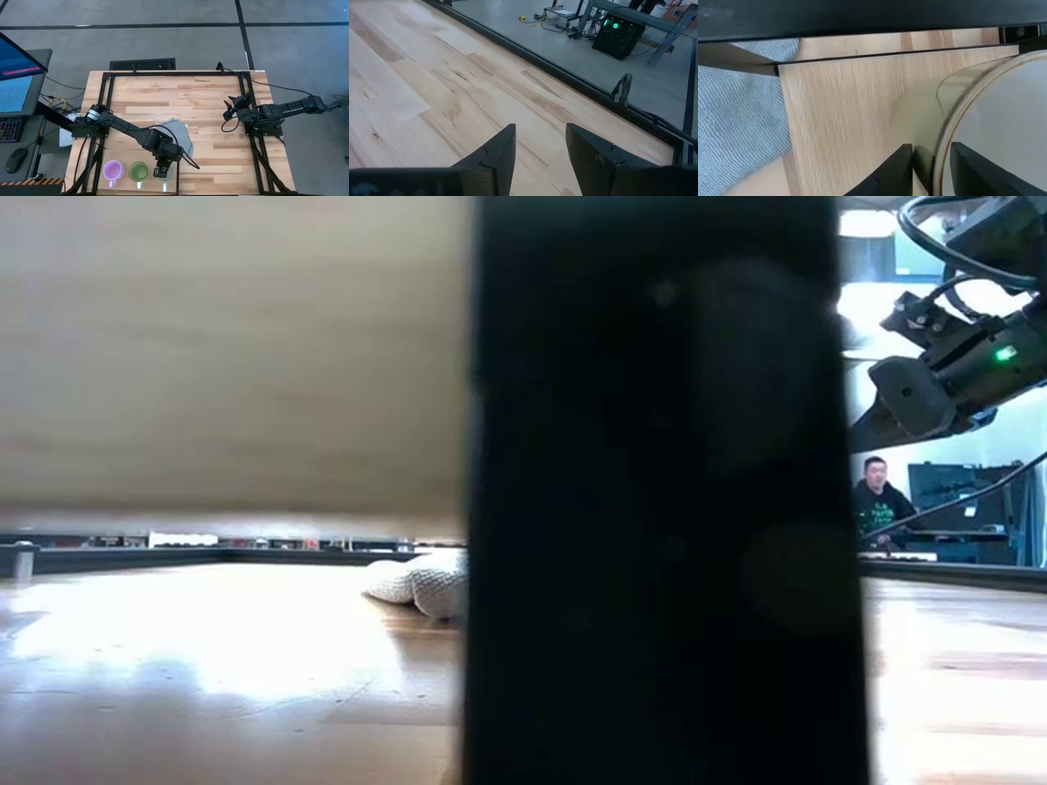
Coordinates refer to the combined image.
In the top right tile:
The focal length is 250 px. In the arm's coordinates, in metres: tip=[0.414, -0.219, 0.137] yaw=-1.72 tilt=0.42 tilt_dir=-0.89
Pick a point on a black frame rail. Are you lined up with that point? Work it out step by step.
Black frame rail: pixel (888, 4)
Where the gripper would land: (930, 154)
Error right in the image ≈ -0.027 m
Error up in the image ≈ 0.046 m
Image right, in the arm's axes = (cos(yaw), sin(yaw)) = (cos(-1.72), sin(-1.72)) = (-0.149, -0.989)
Image up, in the arm's axes = (-sin(yaw), cos(yaw)) = (0.989, -0.149)
Move = error right * image right + error up * image up = -0.027 * (-0.149, -0.989) + 0.046 * (0.989, -0.149) = (0.050, 0.020) m
New position = tip + move = (0.414, -0.219) + (0.050, 0.020) = (0.464, -0.199) m
Length of the move = sqrt(0.050^2 + 0.020^2) = 0.054 m
Lined up (within 0.02 m)? 0.054 >= 0.02, so no
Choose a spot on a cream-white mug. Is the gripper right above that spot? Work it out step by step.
Cream-white mug: pixel (1041, 150)
Where the gripper would land: (930, 154)
Error right in the image ≈ 0.076 m
Error up in the image ≈ -0.007 m
Image right, in the arm's axes = (cos(yaw), sin(yaw)) = (cos(-1.72), sin(-1.72)) = (-0.149, -0.989)
Image up, in the arm's axes = (-sin(yaw), cos(yaw)) = (0.989, -0.149)
Move = error right * image right + error up * image up = 0.076 * (-0.149, -0.989) + (-0.007) * (0.989, -0.149) = (-0.018, -0.074) m
New position = tip + move = (0.414, -0.219) + (-0.018, -0.074) = (0.396, -0.293) m
Length of the move = sqrt((-0.018)^2 + (-0.074)^2) = 0.076 m
Lined up (within 0.02 m)? 0.076 >= 0.02, so no
